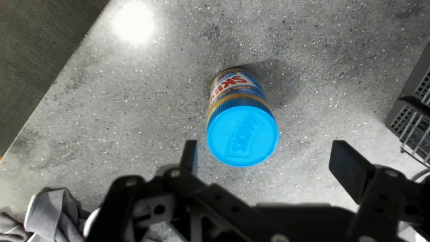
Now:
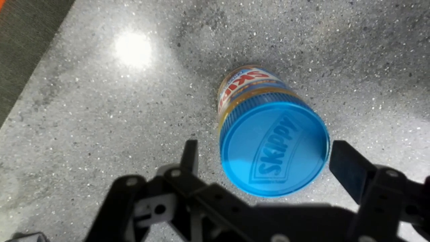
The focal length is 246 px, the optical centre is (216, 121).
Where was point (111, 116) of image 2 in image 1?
[126, 100]
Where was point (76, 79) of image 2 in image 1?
[100, 71]
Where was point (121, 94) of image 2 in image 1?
[135, 84]
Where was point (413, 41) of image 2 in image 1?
[362, 57]
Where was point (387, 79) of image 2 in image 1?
[342, 85]
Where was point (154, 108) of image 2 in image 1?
[160, 96]
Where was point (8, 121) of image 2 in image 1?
[44, 100]
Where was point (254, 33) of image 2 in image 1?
[240, 44]
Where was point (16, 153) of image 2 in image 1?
[49, 124]
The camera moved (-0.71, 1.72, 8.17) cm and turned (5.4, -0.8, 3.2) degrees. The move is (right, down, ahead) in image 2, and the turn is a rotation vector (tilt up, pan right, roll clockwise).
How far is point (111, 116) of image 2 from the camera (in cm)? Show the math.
Match in image 1: (126, 100)
Lens distortion: small
Corrected for the turn = (126, 100) rotated by (-5.4, 0.8, -3.2) degrees = (130, 128)
Disparity in x = 130 - 111 = 19 px
Pixels from centre = 130 - 216 = -86 px
Depth = (focal length * move right - pixels from centre * move ahead) / disparity = (246 * (-0.71) - (-86) * 8.17) / 19 = (-174.66 - (-702.62)) / 19 = 527.96 / 19 = 27.8 cm
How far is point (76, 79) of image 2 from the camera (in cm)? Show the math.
Match in image 1: (100, 71)
Lens distortion: small
Corrected for the turn = (100, 71) rotated by (-5.4, 0.8, -3.2) degrees = (104, 101)
Disparity in x = 104 - 76 = 28 px
Pixels from centre = 104 - 216 = -112 px
Depth = (focal length * move right - pixels from centre * move ahead) / disparity = (246 * (-0.71) - (-112) * 8.17) / 28 = (-174.66 - (-915.04)) / 28 = 740.38 / 28 = 26.4 cm
